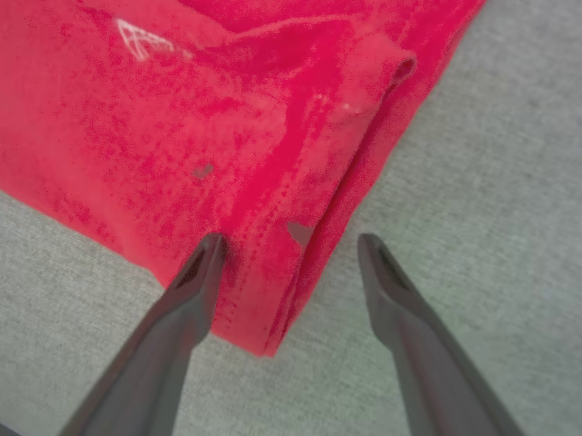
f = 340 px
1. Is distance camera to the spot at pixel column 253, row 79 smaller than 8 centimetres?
no
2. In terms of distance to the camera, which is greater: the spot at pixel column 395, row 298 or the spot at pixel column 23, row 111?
the spot at pixel column 23, row 111
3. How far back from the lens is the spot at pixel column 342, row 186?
approximately 10.5 centimetres
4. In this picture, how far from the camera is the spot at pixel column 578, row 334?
approximately 10.7 centimetres
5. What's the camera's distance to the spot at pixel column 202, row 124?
approximately 10.7 centimetres
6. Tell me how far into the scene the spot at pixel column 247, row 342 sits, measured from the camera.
approximately 11.5 centimetres
